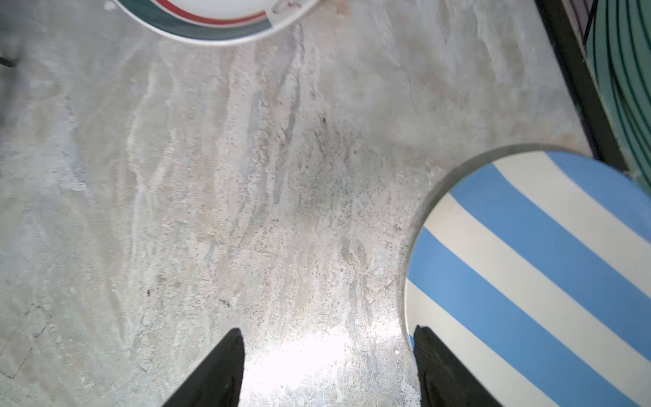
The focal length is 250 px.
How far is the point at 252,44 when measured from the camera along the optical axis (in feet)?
0.637

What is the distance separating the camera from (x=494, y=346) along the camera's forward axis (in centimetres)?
18.6

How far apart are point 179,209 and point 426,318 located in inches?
7.92

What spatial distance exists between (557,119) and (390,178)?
0.446 feet

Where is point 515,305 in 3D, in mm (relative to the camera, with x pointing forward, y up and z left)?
(187, -71, -141)

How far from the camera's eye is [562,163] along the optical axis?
0.593 feet

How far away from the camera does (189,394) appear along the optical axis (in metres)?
0.063

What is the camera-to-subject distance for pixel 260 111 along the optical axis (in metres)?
0.194

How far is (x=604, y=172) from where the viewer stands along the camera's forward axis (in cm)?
17.9

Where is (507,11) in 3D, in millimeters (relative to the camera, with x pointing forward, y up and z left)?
(191, 140, -142)

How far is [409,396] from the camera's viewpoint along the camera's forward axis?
19.0 cm

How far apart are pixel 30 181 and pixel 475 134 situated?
344 millimetres

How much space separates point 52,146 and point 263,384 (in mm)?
235

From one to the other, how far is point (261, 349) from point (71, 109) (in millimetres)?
226

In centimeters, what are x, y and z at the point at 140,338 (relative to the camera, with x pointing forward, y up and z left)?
(19.4, -9.6, 14.0)

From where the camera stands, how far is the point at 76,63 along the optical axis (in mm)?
195

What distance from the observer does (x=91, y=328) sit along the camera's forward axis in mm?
195

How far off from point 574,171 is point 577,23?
117 millimetres
